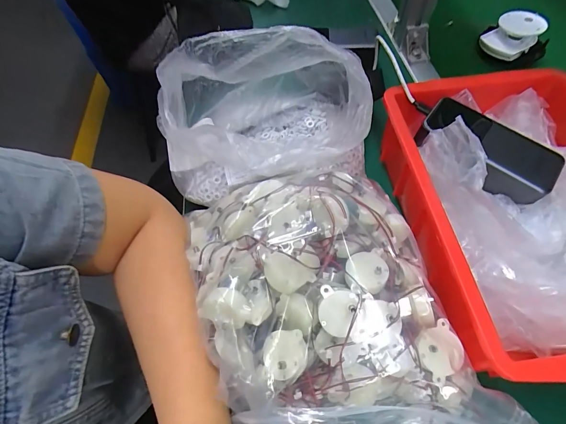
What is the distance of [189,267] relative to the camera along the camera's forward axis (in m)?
0.268

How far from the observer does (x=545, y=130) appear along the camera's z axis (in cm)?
35.1

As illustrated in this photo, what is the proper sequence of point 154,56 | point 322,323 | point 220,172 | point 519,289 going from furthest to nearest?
point 154,56 > point 220,172 > point 519,289 > point 322,323

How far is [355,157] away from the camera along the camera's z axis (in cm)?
37.0

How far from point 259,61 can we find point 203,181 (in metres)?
0.145

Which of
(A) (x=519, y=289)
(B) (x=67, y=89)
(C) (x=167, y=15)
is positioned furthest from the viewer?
(B) (x=67, y=89)

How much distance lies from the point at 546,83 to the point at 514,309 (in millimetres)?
252

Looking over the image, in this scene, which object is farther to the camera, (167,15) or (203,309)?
(167,15)

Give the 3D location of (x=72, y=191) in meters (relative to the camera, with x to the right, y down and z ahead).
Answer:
(-0.162, -0.016, 0.247)

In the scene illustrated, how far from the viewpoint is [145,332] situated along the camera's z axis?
0.255 m

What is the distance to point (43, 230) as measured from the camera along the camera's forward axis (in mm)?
223

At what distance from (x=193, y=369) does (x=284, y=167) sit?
179mm

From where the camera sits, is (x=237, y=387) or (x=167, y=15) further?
(x=167, y=15)

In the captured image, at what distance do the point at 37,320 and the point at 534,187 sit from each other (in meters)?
0.414

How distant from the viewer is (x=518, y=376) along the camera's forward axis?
0.208m

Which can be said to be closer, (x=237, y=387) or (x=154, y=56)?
(x=237, y=387)

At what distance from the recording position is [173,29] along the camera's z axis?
79.1 centimetres

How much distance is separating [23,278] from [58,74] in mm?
1701

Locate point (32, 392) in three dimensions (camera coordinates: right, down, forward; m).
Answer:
(-0.163, 0.117, 0.208)

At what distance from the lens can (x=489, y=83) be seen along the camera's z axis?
344 mm

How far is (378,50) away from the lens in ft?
1.425

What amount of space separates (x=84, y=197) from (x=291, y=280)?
0.175 metres

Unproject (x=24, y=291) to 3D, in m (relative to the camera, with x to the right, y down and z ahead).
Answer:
(-0.169, 0.052, 0.210)
